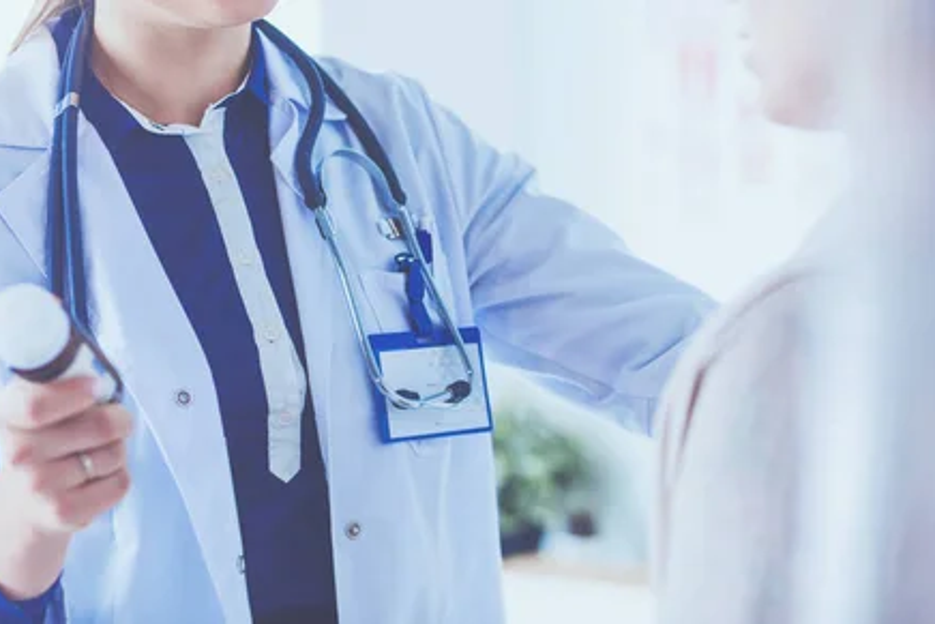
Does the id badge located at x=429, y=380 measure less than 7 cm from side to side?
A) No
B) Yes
A

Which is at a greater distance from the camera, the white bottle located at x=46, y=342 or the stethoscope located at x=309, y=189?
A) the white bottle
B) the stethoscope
B

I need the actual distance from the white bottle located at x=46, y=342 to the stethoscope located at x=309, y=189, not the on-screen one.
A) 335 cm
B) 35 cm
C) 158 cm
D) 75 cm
B

